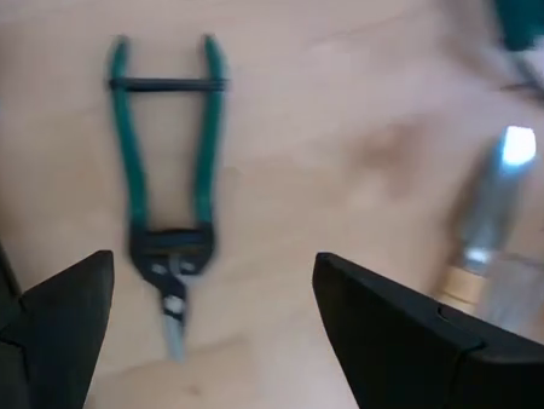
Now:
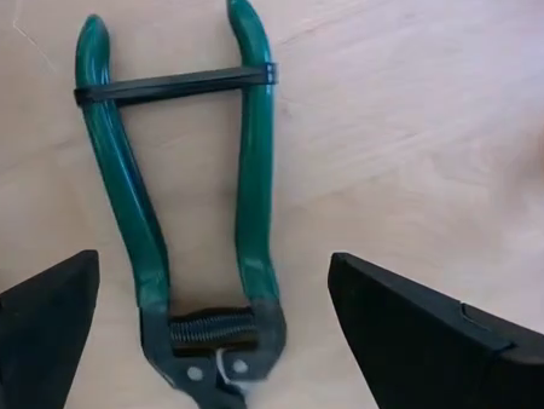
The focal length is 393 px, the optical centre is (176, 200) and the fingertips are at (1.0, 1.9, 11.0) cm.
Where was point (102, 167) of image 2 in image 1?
[116, 128]
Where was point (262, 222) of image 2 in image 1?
[209, 173]
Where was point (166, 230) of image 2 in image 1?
[147, 174]
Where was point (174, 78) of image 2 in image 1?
[167, 80]
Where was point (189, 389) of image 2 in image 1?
[153, 280]
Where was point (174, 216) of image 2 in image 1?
[152, 163]
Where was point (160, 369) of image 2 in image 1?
[136, 266]
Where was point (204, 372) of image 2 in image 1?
[165, 268]
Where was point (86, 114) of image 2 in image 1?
[113, 96]
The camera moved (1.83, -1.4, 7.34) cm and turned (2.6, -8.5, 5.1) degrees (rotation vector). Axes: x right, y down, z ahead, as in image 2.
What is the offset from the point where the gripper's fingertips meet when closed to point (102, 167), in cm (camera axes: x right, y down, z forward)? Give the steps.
In image 1: (116, 128)
Lens distortion: small
Without the rotation = (116, 128) rotated by (-2.6, 8.5, -5.1) degrees = (170, 150)
Parallax in x = 170 - 102 = 68 px
Pixels from centre = 170 - 176 = -6 px
Depth = (focal length · move right - pixels from centre · move ahead) / parallax = (393 · 1.83 - (-6) · 7.34) / 68 = (719.19 - (-44.04)) / 68 = 763.23 / 68 = 11.2 cm
Right of the camera = (x - centre x) · depth / focal length = (102 - 176) · 11.2 / 393 = -2.1 cm
Down from the camera = (y - centre y) · depth / focal length = (167 - 200) · 11.2 / 393 = -0.9 cm
From the fingertips = (right, down, depth) - fingertips = (-2.1, -0.9, 11.2) - (1.0, 1.9, 11.0) = (-3.1, -2.8, 0.2) cm
Between the fingers? no
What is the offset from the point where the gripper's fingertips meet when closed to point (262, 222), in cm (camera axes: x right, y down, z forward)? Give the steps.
In image 1: (209, 173)
Lens distortion: small
Without the rotation = (209, 173) rotated by (-2.6, 8.5, -5.1) degrees = (267, 185)
Parallax in y = 185 - 222 = -37 px
Pixels from centre = 185 - 200 = -15 px
Depth = (focal length · move down - pixels from centre · move ahead) / parallax = (393 · (-1.4) - (-15) · 7.34) / (-37) = (-550.2 - (-110.1)) / (-37) = -440.1 / (-37) = 11.9 cm
Right of the camera = (x - centre x) · depth / focal length = (262 - 176) · 11.9 / 393 = 2.6 cm
Down from the camera = (y - centre y) · depth / focal length = (222 - 200) · 11.9 / 393 = 0.7 cm
From the fingertips = (right, down, depth) - fingertips = (2.6, 0.7, 11.9) - (1.0, 1.9, 11.0) = (1.6, -1.2, 0.9) cm
Between the fingers? maybe
